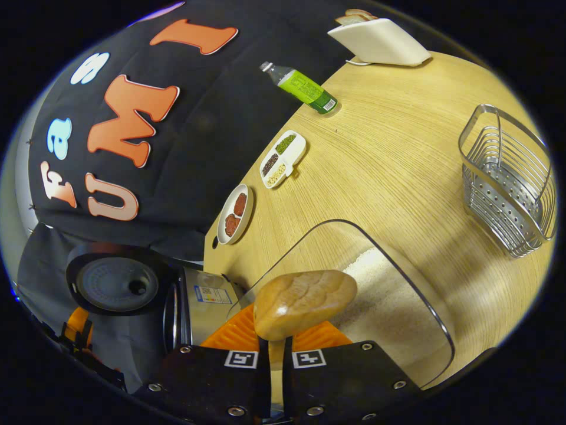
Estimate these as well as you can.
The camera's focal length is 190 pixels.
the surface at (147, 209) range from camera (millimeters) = 735
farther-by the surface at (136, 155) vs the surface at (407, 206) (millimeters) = 341
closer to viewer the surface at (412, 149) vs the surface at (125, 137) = surface at (412, 149)
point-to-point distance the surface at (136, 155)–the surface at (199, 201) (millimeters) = 373
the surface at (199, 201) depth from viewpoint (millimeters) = 792
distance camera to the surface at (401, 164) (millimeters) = 214
